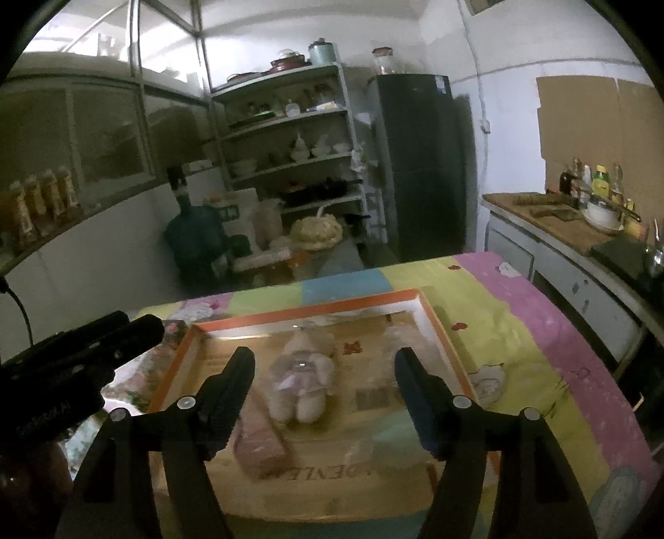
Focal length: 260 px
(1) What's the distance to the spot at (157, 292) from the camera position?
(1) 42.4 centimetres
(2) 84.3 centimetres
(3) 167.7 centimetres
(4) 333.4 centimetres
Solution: 2
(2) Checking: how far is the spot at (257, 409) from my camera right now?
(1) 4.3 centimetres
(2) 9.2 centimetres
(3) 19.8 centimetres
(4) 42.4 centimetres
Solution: 3
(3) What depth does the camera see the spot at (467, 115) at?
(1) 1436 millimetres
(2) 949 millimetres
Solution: 1
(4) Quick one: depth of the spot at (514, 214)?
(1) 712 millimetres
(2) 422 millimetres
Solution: 1
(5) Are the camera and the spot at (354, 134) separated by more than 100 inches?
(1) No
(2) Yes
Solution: 1
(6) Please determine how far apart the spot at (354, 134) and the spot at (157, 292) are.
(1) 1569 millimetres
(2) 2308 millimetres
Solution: 1
